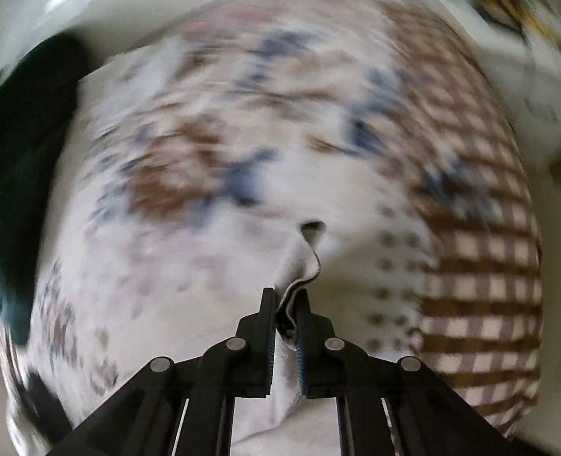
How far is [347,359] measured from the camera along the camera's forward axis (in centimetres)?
7.1

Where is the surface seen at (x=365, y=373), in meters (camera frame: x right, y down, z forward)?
(0.026, 0.045, 0.064)

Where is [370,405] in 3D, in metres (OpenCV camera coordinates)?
(0.024, 0.048, 0.051)

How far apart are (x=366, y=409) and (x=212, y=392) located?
4.3 cm

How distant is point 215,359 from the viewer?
0.071 metres

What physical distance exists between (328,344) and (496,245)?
0.177 metres

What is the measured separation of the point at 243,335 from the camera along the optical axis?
9.1cm

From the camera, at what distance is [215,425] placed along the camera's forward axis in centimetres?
4.5

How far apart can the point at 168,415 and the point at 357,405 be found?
2.12 inches

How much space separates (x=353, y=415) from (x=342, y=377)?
19 millimetres

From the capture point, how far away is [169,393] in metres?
0.058

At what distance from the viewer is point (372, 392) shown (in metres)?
0.055

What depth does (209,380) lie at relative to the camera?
0.062m

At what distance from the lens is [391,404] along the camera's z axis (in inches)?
2.33

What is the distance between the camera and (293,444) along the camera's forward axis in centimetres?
14.3

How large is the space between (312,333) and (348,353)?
18 mm

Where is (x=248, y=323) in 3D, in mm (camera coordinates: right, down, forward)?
(-13, 40, 98)

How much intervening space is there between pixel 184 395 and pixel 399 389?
70mm
